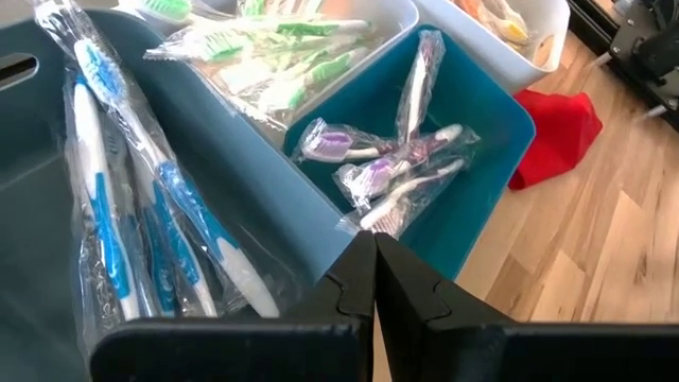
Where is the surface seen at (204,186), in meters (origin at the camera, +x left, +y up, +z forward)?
(0.090, 0.005, 0.224)

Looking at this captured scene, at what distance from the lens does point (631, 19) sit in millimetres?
535

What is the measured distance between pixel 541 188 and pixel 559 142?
2.19 inches

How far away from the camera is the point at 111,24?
0.549 ft

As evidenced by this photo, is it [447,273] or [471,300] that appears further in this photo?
[447,273]

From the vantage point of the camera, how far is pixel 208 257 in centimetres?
18.9

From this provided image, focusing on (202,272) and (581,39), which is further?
(581,39)

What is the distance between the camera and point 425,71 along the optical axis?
260mm

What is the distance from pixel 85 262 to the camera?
160 millimetres

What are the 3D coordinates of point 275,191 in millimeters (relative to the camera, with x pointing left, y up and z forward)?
(37, 2, 190)

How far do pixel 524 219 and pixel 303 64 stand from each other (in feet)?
0.827

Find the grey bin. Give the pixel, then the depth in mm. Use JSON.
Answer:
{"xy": [64, 317], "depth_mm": 178}

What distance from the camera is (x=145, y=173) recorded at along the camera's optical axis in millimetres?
184

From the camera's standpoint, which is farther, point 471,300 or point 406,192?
point 406,192

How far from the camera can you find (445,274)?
0.206m

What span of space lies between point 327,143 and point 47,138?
0.528ft

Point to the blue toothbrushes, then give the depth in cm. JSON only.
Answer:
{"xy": [159, 202], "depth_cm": 18.6}

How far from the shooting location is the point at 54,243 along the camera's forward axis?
0.615ft

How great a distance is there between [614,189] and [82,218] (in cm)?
50.4
